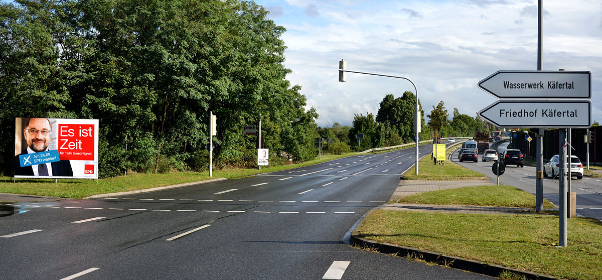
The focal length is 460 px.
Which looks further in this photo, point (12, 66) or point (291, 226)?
point (12, 66)

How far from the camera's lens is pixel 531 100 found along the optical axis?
7.53m

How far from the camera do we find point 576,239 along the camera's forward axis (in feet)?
26.2

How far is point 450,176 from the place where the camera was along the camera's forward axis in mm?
26578

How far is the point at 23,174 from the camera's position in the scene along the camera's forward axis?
20688 mm

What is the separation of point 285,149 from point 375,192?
108ft

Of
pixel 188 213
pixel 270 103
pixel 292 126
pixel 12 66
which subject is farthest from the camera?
pixel 292 126

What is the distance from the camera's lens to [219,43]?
2880 centimetres

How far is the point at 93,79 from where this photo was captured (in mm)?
24688

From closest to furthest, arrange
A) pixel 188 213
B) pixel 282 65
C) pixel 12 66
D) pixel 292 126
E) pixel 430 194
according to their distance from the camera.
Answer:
1. pixel 188 213
2. pixel 430 194
3. pixel 12 66
4. pixel 282 65
5. pixel 292 126

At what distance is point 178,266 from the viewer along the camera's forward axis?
662 cm

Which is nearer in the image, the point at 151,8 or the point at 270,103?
the point at 151,8

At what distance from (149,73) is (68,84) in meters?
4.09

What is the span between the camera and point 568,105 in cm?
738

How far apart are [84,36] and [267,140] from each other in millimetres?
21655

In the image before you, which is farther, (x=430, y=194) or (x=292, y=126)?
(x=292, y=126)

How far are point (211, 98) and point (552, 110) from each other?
1082 inches

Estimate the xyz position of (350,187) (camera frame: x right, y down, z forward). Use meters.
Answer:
(2.33, 2.22, 21.67)

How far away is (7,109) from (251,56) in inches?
635

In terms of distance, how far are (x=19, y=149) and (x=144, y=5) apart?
10515 mm

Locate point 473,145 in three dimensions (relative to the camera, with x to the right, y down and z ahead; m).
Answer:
(24.43, 0.82, 65.56)

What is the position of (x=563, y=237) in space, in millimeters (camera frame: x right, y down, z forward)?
(4148, 1536, 7340)

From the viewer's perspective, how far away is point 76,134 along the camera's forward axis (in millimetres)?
21156
